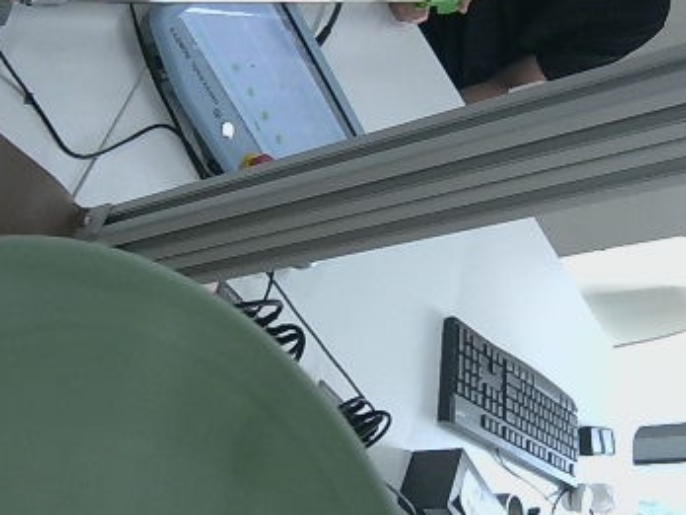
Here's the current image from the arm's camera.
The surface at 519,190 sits 45.5 centimetres from the camera.
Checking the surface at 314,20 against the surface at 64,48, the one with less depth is the surface at 64,48.
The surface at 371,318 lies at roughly 108.7 centimetres from the camera.
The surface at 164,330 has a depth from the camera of 21.7 centimetres.
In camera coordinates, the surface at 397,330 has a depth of 113.0 centimetres.
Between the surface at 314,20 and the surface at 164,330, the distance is 89.4 centimetres.
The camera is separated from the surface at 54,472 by 21.5 centimetres.
